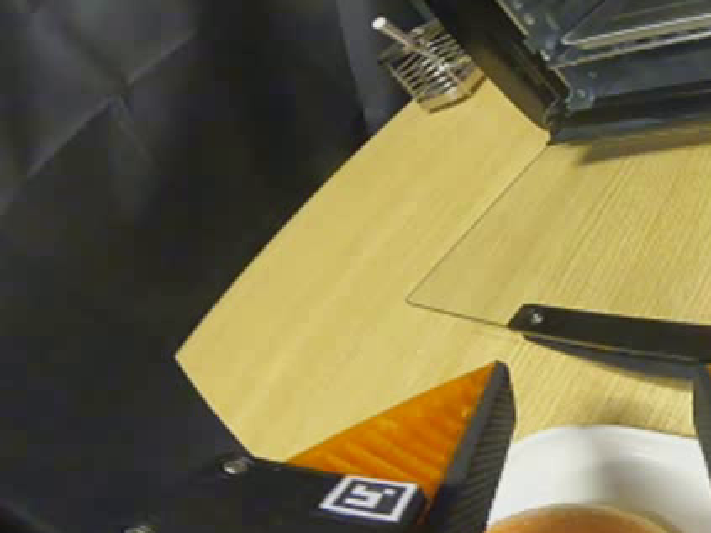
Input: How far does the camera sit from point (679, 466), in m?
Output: Roughly 0.158 meters.
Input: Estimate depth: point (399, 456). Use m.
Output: Roughly 0.110 meters.
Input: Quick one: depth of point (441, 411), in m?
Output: Roughly 0.129 meters.
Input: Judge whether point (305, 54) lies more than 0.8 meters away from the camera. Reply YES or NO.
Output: YES.
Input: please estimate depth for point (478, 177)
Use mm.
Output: Roughly 452 millimeters.
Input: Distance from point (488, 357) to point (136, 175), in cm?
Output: Roughly 81.5 centimeters.
